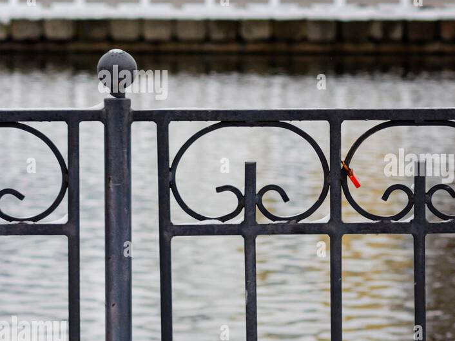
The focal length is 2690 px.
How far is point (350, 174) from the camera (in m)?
7.512
